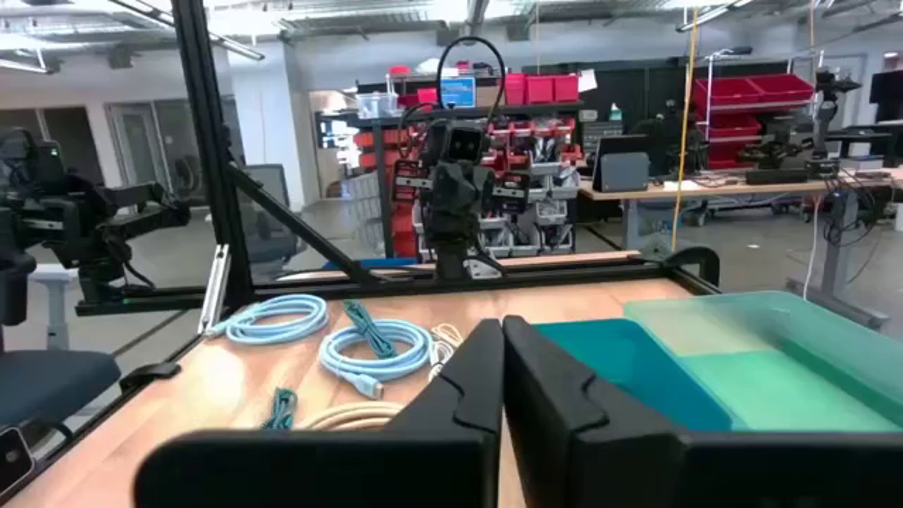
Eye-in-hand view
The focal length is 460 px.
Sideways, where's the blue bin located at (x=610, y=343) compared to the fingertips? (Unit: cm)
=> Right by 14.2cm
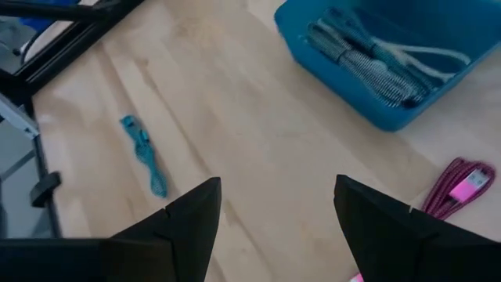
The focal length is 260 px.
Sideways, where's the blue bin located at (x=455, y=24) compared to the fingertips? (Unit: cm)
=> Right by 18.8cm
